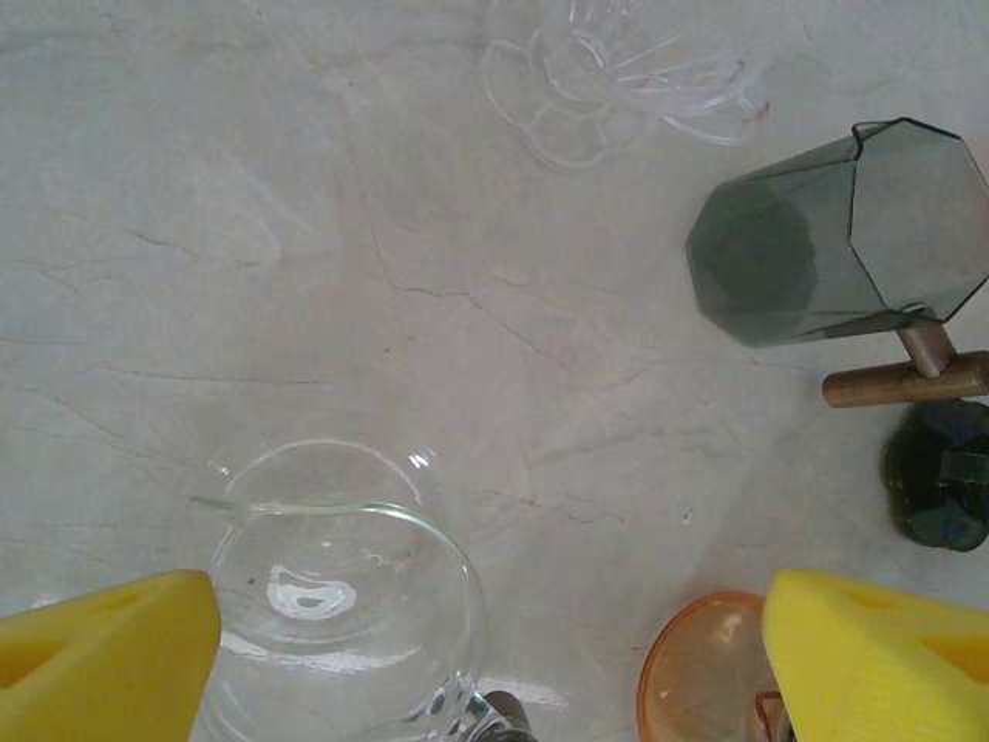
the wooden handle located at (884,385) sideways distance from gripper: 19.4 cm right
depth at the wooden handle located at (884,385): 29.2 cm
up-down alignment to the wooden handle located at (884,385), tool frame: 6.1 cm down
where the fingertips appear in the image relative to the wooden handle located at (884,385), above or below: below
